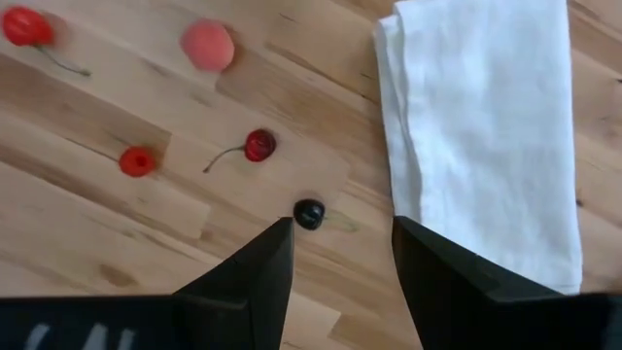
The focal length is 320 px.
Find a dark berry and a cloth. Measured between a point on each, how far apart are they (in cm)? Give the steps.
Dark berry: at (310, 213), depth ≈ 23.8 cm
Cloth: at (482, 136), depth ≈ 21.6 cm
Offset in the image plane ≈ 13.1 cm
Depth offset = 23.8 − 21.6 = 2.2 cm
Straight-line distance = √(offset in the image plane² + depth offset²) = √(13.1² + 2.2²) = 13.3 cm
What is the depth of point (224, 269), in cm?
6.8
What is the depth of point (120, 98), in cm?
23.8
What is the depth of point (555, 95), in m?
0.207
